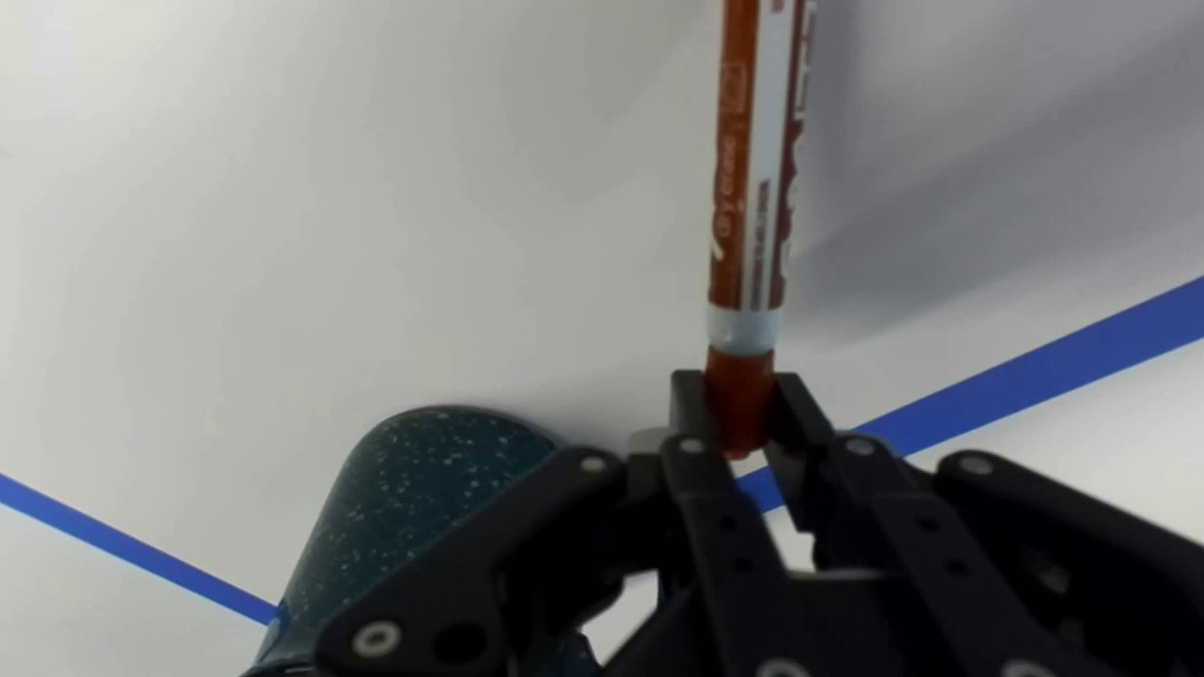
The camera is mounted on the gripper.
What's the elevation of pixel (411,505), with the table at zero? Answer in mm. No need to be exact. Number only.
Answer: 41
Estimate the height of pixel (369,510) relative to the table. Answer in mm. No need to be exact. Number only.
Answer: 43
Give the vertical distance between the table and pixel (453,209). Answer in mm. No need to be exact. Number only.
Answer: 0
